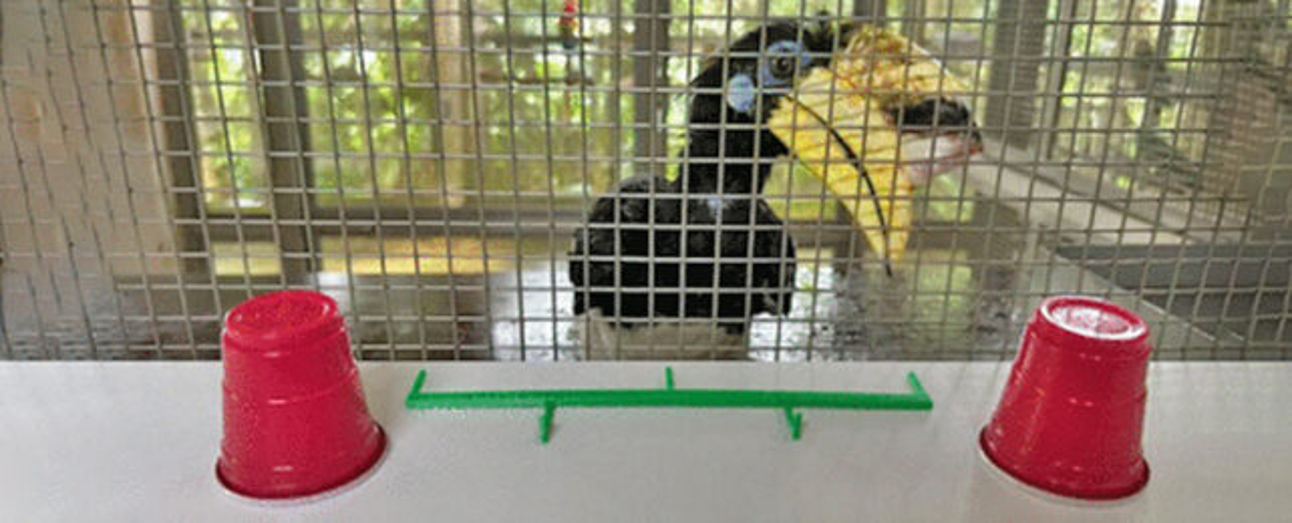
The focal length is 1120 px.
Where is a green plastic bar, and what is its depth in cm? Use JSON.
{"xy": [667, 399], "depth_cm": 69.0}
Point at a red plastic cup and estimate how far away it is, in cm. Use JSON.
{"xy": [292, 401], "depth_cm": 59.5}
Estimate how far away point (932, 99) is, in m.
0.762
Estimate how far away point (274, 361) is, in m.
0.587
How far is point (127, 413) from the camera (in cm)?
67.6
